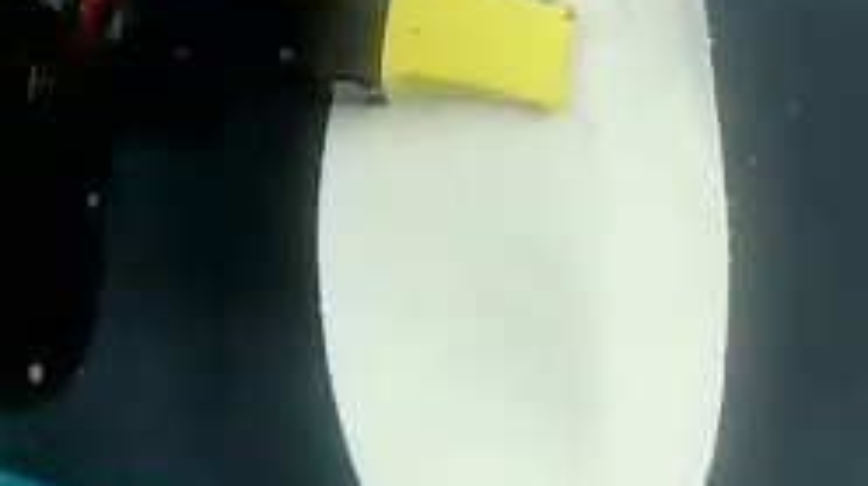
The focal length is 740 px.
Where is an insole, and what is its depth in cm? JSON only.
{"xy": [523, 152], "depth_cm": 14.3}
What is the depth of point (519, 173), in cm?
14.4
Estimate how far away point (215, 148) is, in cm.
32.4
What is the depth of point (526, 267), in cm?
14.5
